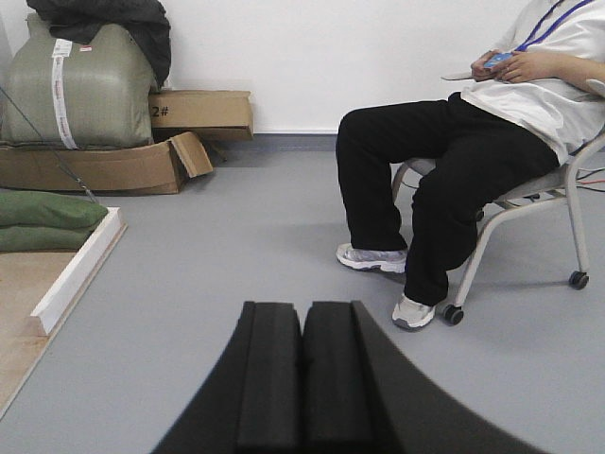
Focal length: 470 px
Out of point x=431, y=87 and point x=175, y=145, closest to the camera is point x=175, y=145.
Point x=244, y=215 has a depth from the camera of 6.7 feet.
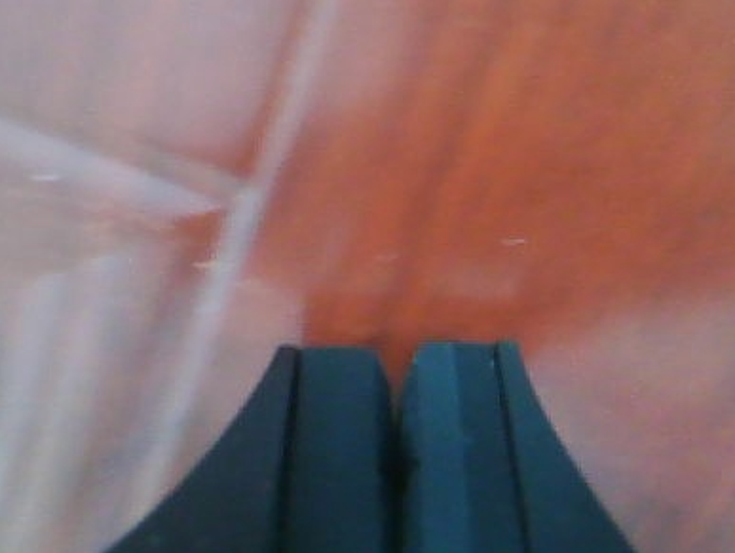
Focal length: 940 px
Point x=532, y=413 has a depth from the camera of 0.3 feet.
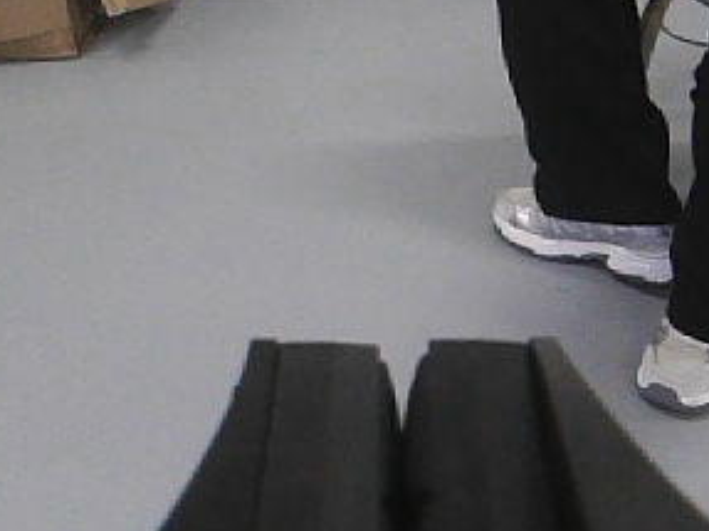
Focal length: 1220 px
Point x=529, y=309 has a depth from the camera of 5.2 feet.
